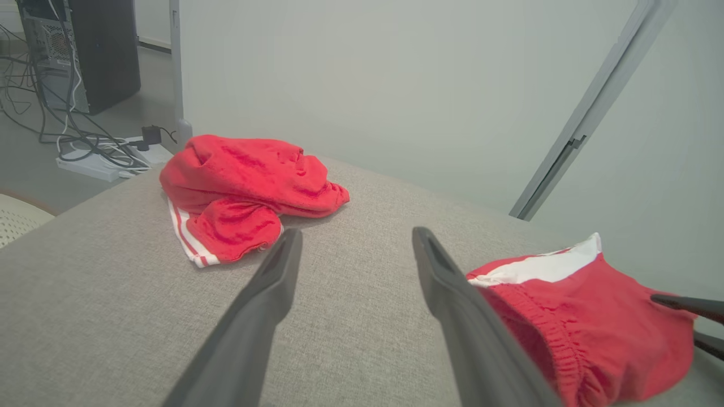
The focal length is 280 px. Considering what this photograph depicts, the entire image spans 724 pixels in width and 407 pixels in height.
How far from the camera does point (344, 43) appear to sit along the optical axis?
0.612m

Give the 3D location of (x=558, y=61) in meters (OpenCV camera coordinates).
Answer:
(0.419, -0.291, 0.579)

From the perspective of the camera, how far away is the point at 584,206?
72.4 cm

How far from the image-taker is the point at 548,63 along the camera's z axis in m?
0.583

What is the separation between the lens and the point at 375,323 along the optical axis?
0.703 ft

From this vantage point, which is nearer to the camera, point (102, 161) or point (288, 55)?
point (288, 55)

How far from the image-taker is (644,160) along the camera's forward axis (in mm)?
642

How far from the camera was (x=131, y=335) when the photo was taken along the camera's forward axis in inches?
6.70

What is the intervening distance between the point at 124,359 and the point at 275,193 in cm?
14.8

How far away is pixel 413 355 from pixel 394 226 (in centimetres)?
14.9

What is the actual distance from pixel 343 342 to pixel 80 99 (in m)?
1.504

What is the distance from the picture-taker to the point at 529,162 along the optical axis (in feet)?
2.259

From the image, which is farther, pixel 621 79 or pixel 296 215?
pixel 621 79

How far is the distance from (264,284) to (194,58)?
785 millimetres

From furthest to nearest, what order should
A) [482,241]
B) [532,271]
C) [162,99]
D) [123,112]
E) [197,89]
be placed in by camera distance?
[162,99], [123,112], [197,89], [482,241], [532,271]

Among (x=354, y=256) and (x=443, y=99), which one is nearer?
(x=354, y=256)

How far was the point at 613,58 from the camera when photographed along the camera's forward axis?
566 millimetres

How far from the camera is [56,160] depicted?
2.840ft

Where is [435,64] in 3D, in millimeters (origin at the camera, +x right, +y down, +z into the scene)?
(163, -295, 611)

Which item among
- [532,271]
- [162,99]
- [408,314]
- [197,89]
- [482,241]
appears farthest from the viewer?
[162,99]

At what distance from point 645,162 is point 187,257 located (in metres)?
0.933

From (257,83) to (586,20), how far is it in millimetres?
725

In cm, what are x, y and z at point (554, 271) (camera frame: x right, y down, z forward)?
(19.2, 7.3, 27.5)
